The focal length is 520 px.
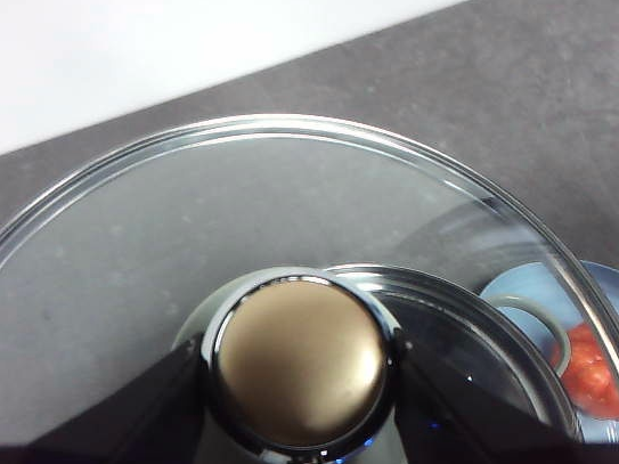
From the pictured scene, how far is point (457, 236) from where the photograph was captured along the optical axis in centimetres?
55.0

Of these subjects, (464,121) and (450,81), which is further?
(450,81)

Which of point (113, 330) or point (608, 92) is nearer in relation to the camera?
point (113, 330)

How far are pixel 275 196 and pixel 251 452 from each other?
500 mm

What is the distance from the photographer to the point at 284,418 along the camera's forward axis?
0.10 metres

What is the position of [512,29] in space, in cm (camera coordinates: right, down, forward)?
(32.4, -32.4, 84.5)

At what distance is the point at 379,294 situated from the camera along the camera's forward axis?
1.079 ft

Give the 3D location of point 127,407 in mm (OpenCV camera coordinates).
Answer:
(-32, 31, 90)

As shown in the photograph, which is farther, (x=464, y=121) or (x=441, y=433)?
(x=464, y=121)

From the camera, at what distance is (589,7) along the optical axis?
879 mm

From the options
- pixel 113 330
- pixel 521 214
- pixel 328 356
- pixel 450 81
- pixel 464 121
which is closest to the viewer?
pixel 328 356

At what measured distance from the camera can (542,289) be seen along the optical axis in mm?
498

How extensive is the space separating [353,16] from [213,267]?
1.575ft

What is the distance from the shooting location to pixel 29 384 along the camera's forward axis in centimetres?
46.1

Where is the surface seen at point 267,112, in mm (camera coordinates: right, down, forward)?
(-59, -168, 728)

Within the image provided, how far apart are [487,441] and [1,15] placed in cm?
65.8

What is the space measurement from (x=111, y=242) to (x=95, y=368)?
0.15 metres

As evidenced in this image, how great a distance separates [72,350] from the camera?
1.581ft

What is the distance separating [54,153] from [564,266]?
26.28 inches

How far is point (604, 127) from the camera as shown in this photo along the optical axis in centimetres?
67.9

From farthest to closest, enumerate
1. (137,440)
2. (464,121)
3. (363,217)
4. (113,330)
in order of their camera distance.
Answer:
(464,121)
(363,217)
(113,330)
(137,440)

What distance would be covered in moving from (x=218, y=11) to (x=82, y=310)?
418 mm

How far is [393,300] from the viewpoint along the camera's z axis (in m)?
0.33
